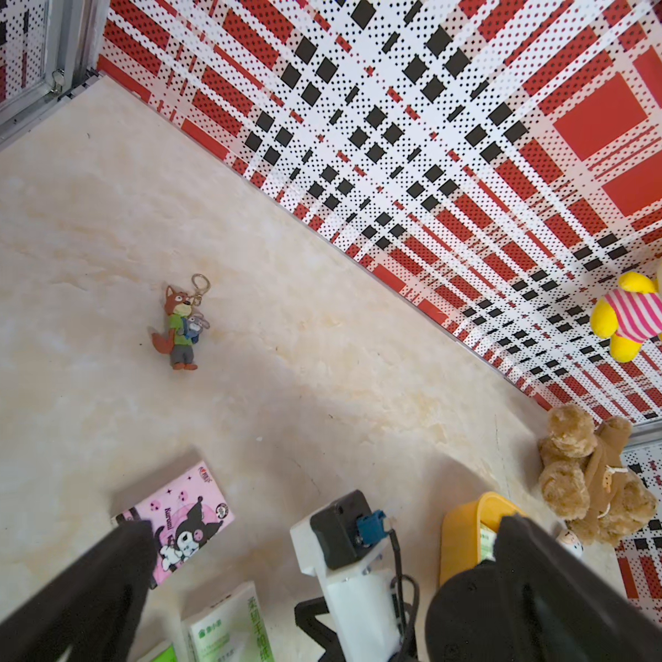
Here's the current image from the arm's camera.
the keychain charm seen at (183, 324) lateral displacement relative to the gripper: 13.5 cm left
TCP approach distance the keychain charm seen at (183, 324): 26.1 cm
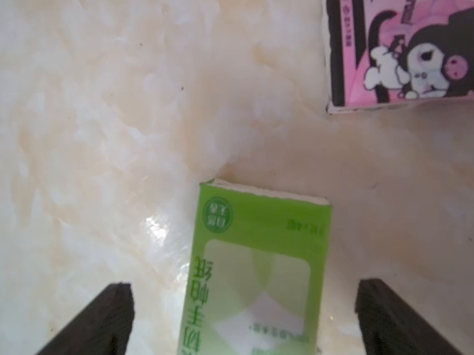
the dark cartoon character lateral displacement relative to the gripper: 6.9 cm right
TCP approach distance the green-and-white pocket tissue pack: 0.8 cm
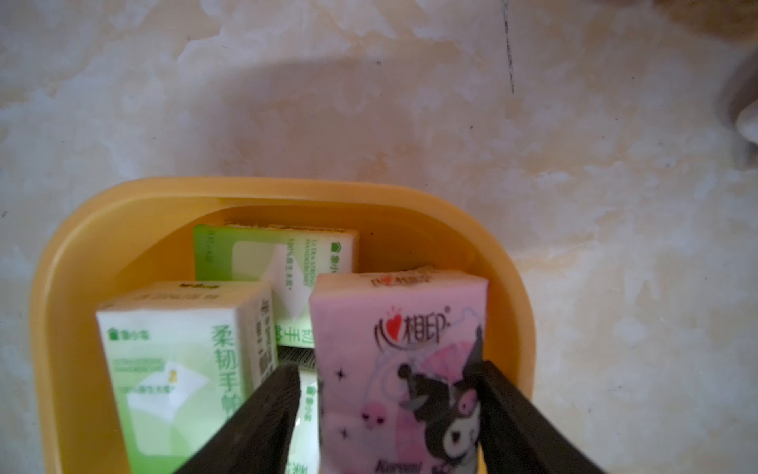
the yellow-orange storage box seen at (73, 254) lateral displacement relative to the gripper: 10.7 cm left
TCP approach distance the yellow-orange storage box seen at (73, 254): 1.6 cm
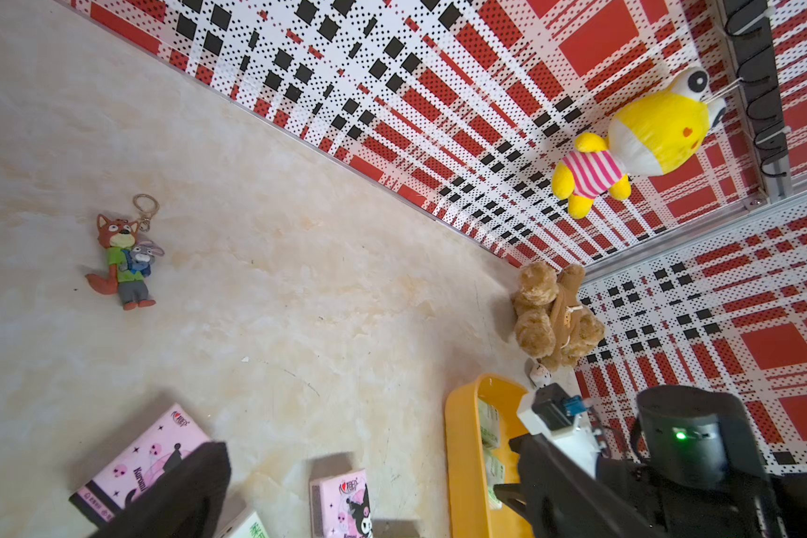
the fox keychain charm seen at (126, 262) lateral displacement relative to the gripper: 20.6 cm left
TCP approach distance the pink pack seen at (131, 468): 7.4 cm
